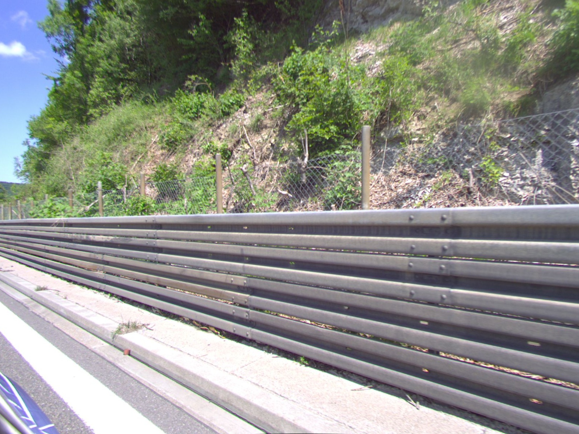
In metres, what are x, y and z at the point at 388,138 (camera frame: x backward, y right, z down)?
(-6.60, 1.83, -1.41)

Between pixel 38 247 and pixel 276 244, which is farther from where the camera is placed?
pixel 38 247

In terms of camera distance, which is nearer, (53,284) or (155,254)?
(155,254)

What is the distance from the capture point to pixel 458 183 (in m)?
5.32

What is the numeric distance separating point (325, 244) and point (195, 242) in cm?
207

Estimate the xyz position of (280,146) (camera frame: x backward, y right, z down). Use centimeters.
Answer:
(-854, -21, -163)

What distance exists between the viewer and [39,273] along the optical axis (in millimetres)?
9593

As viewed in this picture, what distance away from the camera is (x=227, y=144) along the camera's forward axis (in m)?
10.1

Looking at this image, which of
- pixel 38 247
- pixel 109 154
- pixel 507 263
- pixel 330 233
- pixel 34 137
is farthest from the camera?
pixel 34 137

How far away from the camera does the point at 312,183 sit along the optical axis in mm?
7344

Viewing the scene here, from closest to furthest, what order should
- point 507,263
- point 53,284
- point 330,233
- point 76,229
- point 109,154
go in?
point 507,263 < point 330,233 < point 76,229 < point 53,284 < point 109,154

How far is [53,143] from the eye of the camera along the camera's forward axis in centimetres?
4009

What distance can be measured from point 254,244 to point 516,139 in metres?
3.95

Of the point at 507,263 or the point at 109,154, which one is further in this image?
the point at 109,154

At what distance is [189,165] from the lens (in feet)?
37.2

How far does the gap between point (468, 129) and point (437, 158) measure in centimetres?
60

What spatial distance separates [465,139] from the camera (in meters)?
5.48

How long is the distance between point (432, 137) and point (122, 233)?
5203 millimetres

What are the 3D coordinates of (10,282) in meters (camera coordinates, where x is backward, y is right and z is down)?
(-8.57, -6.40, 1.47)

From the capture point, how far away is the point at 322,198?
666 centimetres

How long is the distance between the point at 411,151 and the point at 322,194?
1773mm

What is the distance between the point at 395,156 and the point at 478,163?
1524 millimetres

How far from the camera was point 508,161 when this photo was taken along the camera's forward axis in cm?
491
